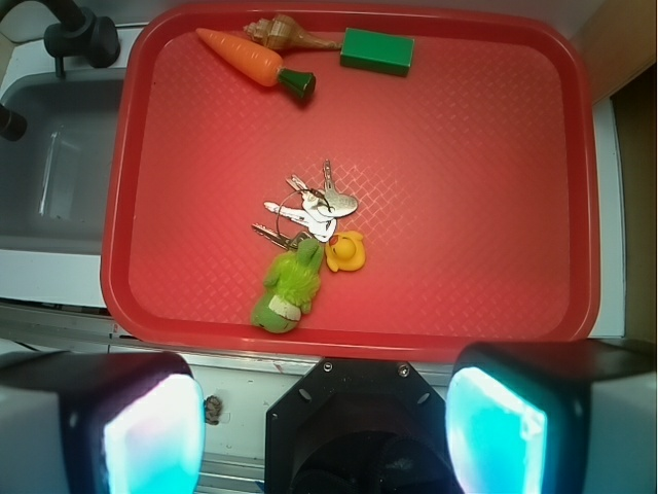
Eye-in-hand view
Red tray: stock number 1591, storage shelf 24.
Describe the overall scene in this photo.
A red tray with several small objects on it is seen from above, with parts of a gripper at the bottom of the view. The objects include a toy carrot, a shell, a green block, a bunch of keys, a small yellow duck and a green toy figure. A grey sink with a dark tap is to the left of the tray.
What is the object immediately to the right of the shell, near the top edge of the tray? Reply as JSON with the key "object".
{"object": "green rectangular block"}
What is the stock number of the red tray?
1591
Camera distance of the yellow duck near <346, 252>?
In this image, the depth of the yellow duck near <346, 252> is roughly 28.3 cm.
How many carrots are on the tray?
One carrot
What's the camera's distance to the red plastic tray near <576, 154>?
The photo places the red plastic tray near <576, 154> at a depth of 28.4 cm.
